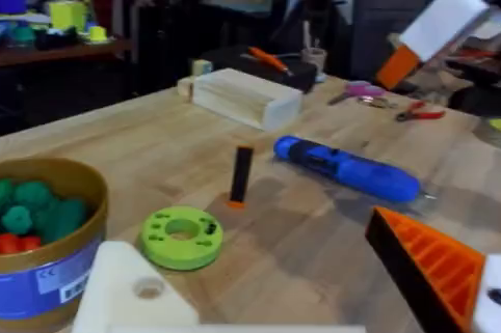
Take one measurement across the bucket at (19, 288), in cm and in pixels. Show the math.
Actual size ~ 15.5 cm
Edges: (15, 160), (15, 330)
Apparent size = 330 - 160 = 170 px
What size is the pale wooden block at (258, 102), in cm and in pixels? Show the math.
Actual size ~ 21.4 cm
Edges: (195, 82), (298, 115)
Apparent size = sqrt((298 - 195)**2 + (115 - 82)**2) = 108 px
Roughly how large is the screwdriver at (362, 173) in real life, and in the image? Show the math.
Actual size ~ 20.6 cm
Edges: (274, 145), (420, 193)
Apparent size = sqrt((420 - 274)**2 + (193 - 145)**2) = 154 px
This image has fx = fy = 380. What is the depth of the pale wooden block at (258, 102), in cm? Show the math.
Depth = focal length * actual size / apparent size = 380 * 21.4 / 108 = 75.3 cm
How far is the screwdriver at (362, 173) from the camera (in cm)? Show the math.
Depth = focal length * actual size / apparent size = 380 * 20.6 / 154 = 50.8 cm
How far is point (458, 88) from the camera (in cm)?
205.8
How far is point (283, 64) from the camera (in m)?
0.831
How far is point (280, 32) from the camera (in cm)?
198.9
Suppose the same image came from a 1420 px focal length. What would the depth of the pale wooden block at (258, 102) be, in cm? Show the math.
Depth = focal length * actual size / apparent size = 1420 * 21.4 / 108 = 281.4 cm
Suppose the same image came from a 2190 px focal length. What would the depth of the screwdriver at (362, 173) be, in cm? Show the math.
Depth = focal length * actual size / apparent size = 2190 * 20.6 / 154 = 292.9 cm
